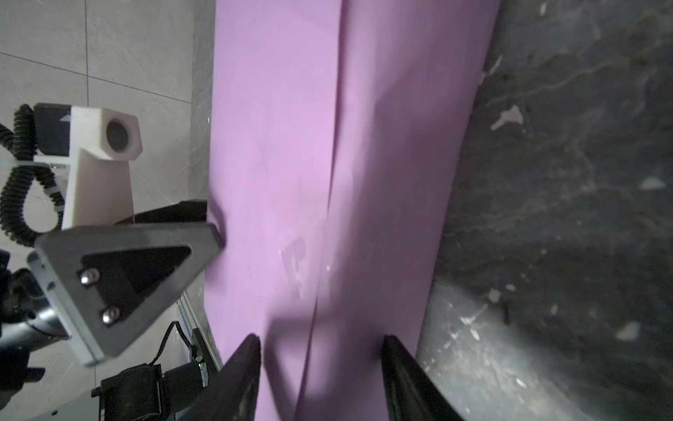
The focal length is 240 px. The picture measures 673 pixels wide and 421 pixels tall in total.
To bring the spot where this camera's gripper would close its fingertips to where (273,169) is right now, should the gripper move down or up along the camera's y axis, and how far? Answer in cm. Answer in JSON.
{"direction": "up", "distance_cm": 6.5}

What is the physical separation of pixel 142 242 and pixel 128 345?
0.171 ft

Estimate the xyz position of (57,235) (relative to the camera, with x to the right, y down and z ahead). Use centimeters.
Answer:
(-12.8, 1.1, 11.4)

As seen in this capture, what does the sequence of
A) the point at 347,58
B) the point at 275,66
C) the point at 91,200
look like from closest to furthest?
the point at 347,58 < the point at 275,66 < the point at 91,200

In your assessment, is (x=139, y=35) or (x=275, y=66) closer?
(x=275, y=66)

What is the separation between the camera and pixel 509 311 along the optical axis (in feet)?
0.330

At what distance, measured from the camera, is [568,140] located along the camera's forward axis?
0.087 meters

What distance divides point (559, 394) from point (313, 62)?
14.2cm

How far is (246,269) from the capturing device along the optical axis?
0.110 metres

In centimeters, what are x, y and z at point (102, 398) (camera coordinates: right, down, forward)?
(-30.5, 24.5, 32.7)

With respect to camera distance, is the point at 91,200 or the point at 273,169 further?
the point at 91,200

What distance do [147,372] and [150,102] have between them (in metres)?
0.526

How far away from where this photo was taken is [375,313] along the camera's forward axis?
0.287ft

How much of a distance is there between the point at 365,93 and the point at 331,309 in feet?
0.203

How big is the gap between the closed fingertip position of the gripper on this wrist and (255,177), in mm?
69

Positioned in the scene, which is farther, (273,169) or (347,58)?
(273,169)

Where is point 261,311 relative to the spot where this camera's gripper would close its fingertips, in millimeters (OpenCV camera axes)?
(-25, -10, 5)

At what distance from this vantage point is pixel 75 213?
14.9 cm

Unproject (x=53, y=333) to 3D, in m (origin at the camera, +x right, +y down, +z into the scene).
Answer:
(-0.179, 0.076, 0.156)

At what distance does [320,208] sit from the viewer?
0.244ft

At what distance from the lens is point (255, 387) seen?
84mm

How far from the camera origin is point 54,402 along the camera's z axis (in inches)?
21.01

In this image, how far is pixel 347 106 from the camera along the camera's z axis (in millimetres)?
66

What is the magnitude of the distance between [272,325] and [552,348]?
0.357ft

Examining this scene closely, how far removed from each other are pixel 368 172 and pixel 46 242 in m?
0.153

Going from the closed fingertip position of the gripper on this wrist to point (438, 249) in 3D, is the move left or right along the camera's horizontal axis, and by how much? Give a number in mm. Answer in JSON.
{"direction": "right", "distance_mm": 60}

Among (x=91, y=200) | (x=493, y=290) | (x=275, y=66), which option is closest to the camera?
(x=275, y=66)
